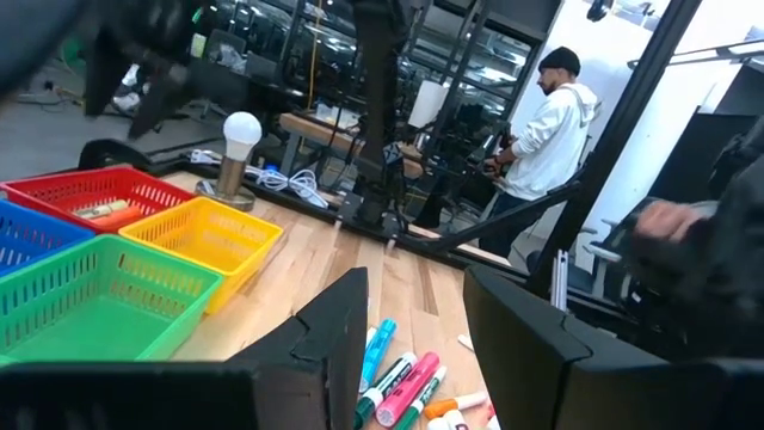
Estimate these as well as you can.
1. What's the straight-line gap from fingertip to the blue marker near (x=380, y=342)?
It measures 0.330 meters.
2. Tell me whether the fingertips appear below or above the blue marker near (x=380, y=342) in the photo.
The fingertips appear above the blue marker near (x=380, y=342) in the photo.
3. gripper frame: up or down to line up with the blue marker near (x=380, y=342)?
It's down.
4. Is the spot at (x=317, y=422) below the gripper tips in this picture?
Yes.
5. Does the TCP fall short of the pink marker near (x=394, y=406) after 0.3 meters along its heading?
No.
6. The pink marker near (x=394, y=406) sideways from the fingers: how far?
Best guess: 0.002 meters to the left.
